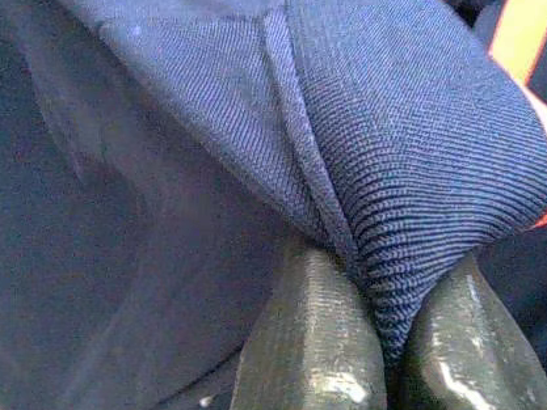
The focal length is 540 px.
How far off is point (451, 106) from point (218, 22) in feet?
0.140

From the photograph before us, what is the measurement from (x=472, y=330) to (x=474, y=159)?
25 millimetres

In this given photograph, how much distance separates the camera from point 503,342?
0.059 meters

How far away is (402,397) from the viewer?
60mm

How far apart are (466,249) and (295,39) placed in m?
0.044

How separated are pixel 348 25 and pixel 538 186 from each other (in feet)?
0.131

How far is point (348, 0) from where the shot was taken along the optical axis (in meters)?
0.089

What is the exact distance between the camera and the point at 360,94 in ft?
0.254

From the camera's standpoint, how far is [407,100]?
0.076 metres

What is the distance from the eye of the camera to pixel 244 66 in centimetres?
8.6

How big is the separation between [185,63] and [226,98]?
0.036 ft

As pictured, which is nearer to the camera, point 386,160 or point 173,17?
point 386,160

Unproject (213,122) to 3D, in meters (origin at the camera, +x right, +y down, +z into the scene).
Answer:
(-0.009, -0.013, 0.083)

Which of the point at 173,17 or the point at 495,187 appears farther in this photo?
the point at 173,17

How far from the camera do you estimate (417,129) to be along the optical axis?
7.3 centimetres

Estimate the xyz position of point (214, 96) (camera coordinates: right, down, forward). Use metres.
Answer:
(-0.009, -0.017, 0.085)

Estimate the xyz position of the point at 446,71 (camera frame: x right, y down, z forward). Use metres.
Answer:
(0.027, -0.021, 0.081)

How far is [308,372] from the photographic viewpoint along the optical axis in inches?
2.27

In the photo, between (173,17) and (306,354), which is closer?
(306,354)

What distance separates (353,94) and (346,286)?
29 mm

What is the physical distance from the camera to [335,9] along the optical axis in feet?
0.290
